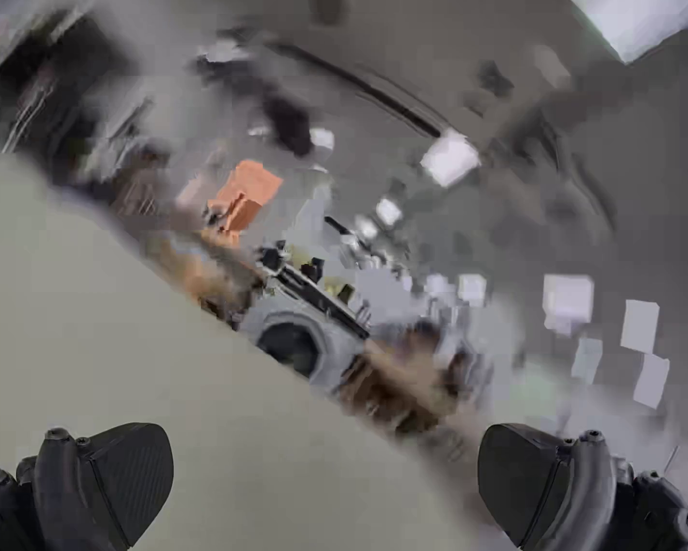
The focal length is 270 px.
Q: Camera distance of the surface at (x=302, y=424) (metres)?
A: The surface at (x=302, y=424) sits about 0.632 metres away.
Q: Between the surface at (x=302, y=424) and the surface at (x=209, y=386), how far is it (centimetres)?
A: That's roughly 29.2 centimetres.
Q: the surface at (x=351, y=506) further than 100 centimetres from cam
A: no
